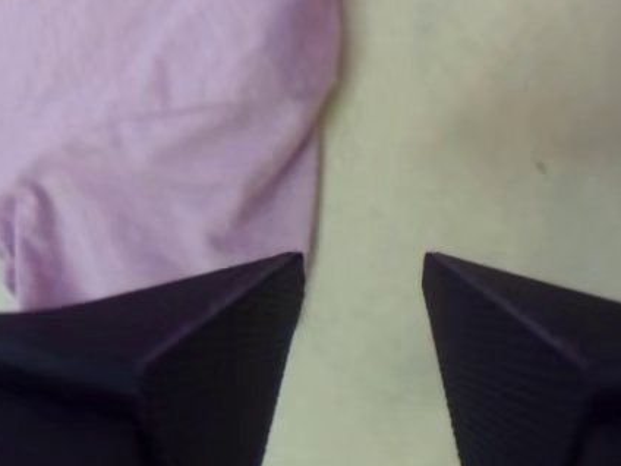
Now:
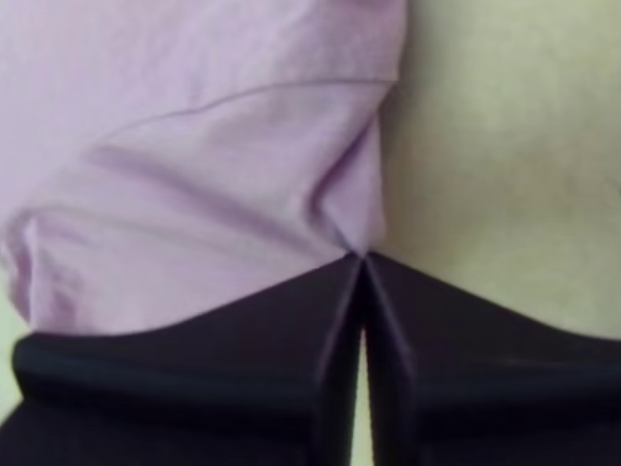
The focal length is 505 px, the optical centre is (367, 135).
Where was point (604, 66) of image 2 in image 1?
[519, 54]
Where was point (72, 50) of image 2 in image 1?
[44, 53]
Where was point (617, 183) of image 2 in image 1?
[535, 157]
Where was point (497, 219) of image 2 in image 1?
[428, 190]
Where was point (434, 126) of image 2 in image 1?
[368, 112]
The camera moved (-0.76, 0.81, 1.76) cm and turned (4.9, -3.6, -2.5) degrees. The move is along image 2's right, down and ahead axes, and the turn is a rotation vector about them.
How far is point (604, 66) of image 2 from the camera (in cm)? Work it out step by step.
Match in image 1: (519, 54)
Lens distortion: too large to triangulate
Depth ≈ 11.5 cm
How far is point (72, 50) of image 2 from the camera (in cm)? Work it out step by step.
Match in image 1: (44, 53)
Lens distortion: too large to triangulate
Depth ≈ 15.9 cm
